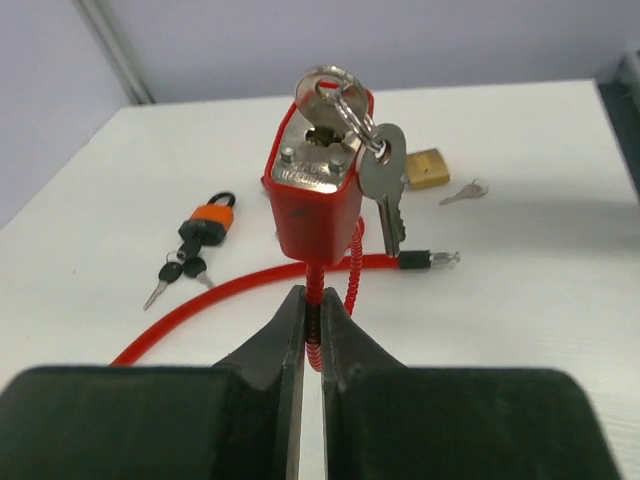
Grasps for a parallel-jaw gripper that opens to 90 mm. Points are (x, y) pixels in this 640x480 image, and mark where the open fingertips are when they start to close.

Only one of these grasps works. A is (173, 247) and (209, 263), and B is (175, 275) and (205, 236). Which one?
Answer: A

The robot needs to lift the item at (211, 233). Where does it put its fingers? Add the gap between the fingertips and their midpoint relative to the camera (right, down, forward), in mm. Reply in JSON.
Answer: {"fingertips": [[175, 241], [228, 245]], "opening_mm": 64, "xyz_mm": [-123, -2, 394]}

